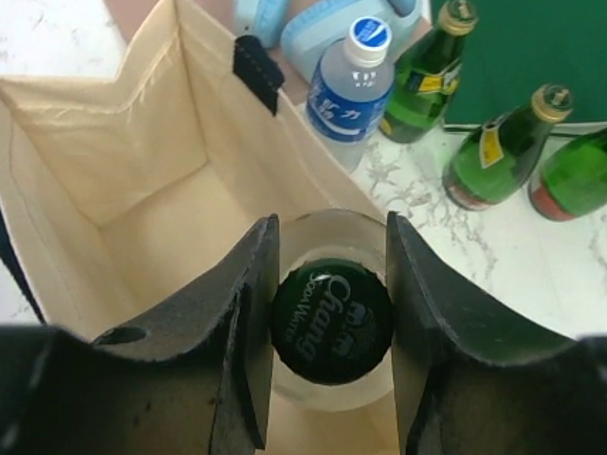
- How far is the green-capped bottle at [494, 162] from where the picture was taken, in millimetres?
- 479 millimetres.
- Of the dark green bottle cap at [333, 323] and the bag, which is a longer way from the camera?
- The bag.
- How long would a straight line from the bag at [131, 176] to the green-capped bottle at [494, 162] be, in millimetres?
- 296 millimetres.
- 28 millimetres wide hole, the green-capped bottle at [494, 162] pass or not
- No.
